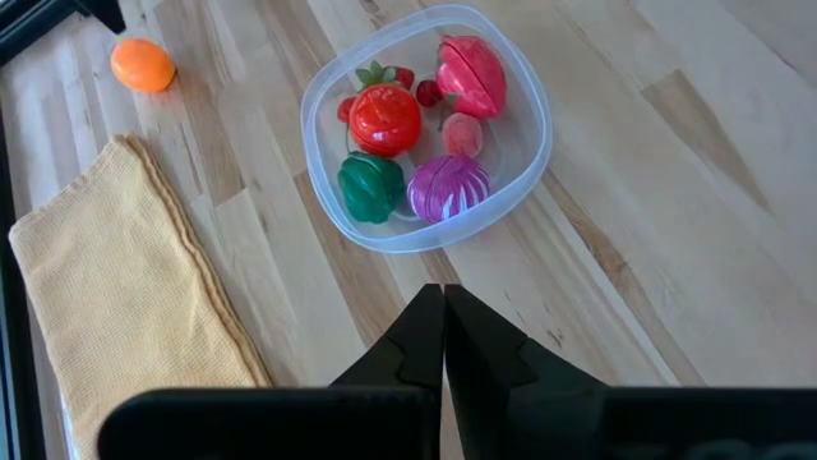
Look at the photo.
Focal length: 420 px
<question>what is distance of the magenta ball at (449, 189) to the camera</question>
<answer>10.6 inches.</answer>
<question>Before the grasp: does the magenta ball at (449, 189) fit within a 1.1 inches grip aperture? (yes/no)</question>
<answer>No.</answer>
<question>Measure the width of the red tomato at (384, 115) from the image.</question>
<answer>1.9 inches.</answer>
<question>Camera distance of the red tomato at (384, 115)?</question>
<answer>11.2 inches.</answer>
